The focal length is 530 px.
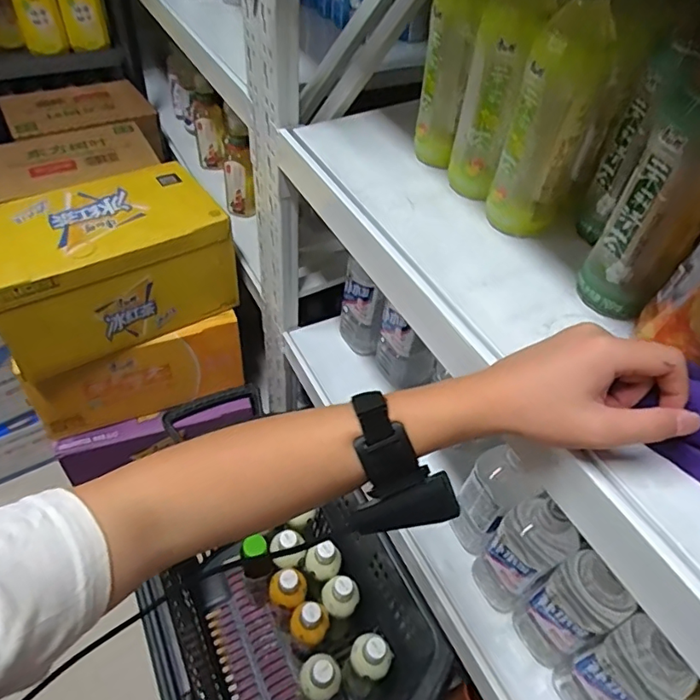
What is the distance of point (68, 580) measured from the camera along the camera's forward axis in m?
0.271

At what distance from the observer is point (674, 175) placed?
0.350m

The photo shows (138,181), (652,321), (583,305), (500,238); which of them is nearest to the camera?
(652,321)

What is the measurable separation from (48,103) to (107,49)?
29.6cm

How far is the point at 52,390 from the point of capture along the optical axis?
0.968 m

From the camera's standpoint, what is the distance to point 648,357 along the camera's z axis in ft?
1.040

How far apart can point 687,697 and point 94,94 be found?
1538mm

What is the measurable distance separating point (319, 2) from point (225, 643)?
120.3 cm

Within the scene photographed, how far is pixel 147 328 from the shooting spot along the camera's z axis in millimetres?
965

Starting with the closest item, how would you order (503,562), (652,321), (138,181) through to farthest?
(652,321)
(503,562)
(138,181)

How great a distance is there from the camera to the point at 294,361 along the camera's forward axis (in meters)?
0.942

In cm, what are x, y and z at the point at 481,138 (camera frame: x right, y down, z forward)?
(12.6, -20.4, 50.3)

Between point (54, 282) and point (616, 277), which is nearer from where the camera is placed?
point (616, 277)

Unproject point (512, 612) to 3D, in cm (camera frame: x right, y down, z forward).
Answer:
(18.5, 29.9, 61.6)

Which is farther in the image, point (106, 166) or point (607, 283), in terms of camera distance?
point (106, 166)

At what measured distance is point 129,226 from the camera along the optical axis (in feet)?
2.883

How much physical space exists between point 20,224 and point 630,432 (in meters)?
0.944

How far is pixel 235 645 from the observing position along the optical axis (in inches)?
39.83

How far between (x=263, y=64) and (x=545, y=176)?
0.372m

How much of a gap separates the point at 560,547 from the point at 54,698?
97.1 centimetres

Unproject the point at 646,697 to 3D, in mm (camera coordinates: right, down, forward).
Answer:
(254, 297, 469)

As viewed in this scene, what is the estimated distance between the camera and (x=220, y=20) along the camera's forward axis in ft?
3.284

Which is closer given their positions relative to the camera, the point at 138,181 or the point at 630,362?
the point at 630,362
